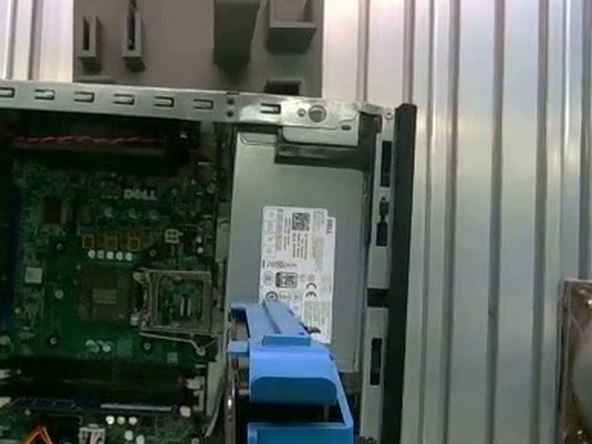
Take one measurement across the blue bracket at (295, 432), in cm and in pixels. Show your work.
Real size ~ 2.0 cm
Edge pixels: (248, 436), (352, 428)
Size in the image = sqrt((352 - 248)**2 + (436 - 428)**2) = 104 px
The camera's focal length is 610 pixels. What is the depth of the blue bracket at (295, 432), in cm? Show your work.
Depth = focal length * real size / size in the image = 610 * 2.0 / 104 = 11.7 cm
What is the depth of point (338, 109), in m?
0.34
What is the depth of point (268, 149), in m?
0.35
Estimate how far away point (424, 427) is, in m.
0.51
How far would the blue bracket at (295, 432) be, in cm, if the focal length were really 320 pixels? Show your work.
Depth = focal length * real size / size in the image = 320 * 2.0 / 104 = 6.2 cm
